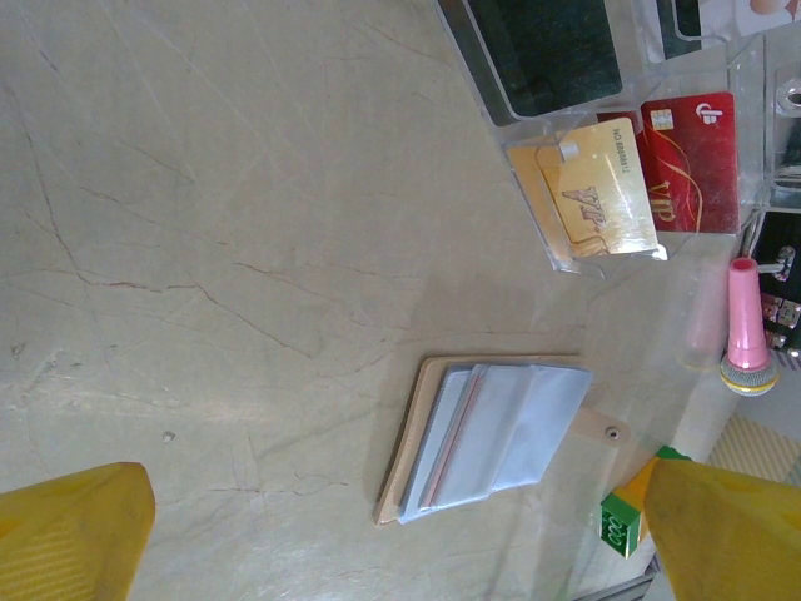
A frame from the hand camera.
Prompt: If a grasp were aimed at the exact centre of this view, on which side of the red card at (x=688, y=157) would the gripper close, right or left?
Response: Left.

Prompt: Does dragging the gold card at (x=601, y=194) leftward take it away from the middle of the image?
Response: No.

